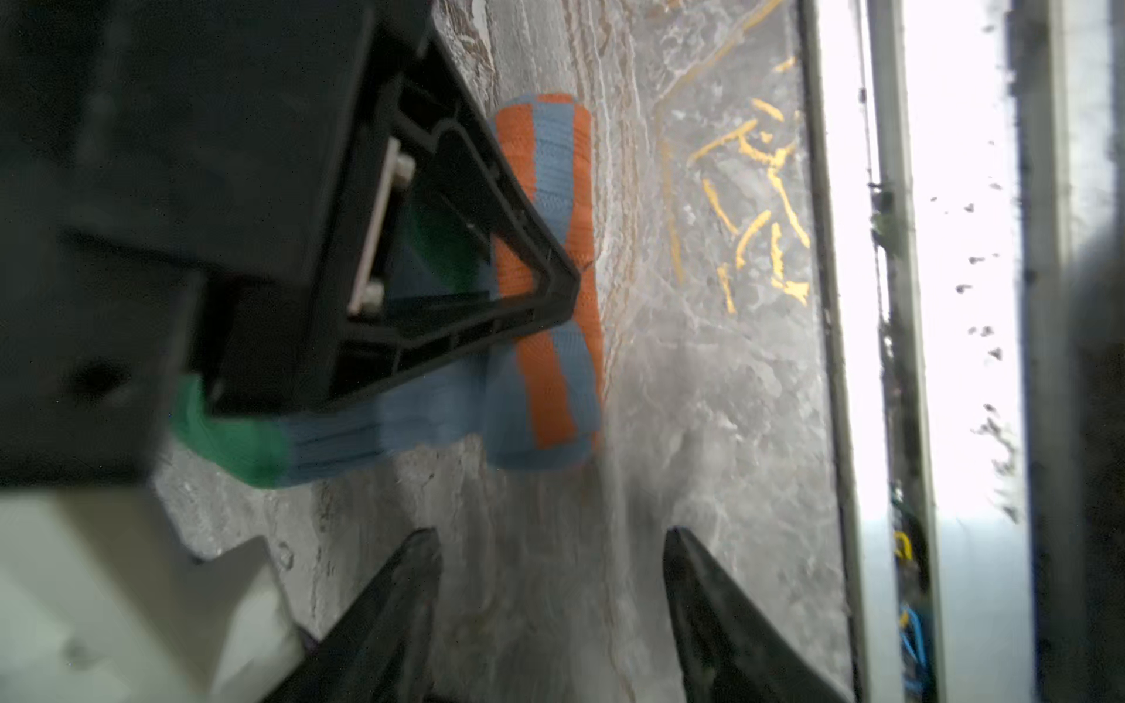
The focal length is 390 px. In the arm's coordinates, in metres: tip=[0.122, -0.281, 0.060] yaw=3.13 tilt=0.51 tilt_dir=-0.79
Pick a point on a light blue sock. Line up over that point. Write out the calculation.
Light blue sock: pixel (552, 389)
Going straight down, the gripper lands at: (603, 467)
Offset right in the picture ≈ -0.008 m
Offset up in the picture ≈ 0.033 m
Picture right, in the arm's axes = (cos(yaw), sin(yaw)) = (cos(3.13), sin(3.13)) = (-1.000, 0.012)
Picture up, in the arm's axes = (-sin(yaw), cos(yaw)) = (-0.012, -1.000)
Move = offset right · picture right + offset up · picture up = -0.008 · (-1.000, 0.012) + 0.033 · (-0.012, -1.000) = (0.008, -0.033) m
Goal = tip + move = (0.122, -0.281) + (0.008, -0.033) = (0.130, -0.314) m
Length of the move = √(0.008² + (-0.033)²) = 0.034 m
Lined up before the move (within 0.02 m)? 0.034 ≥ 0.02, so no
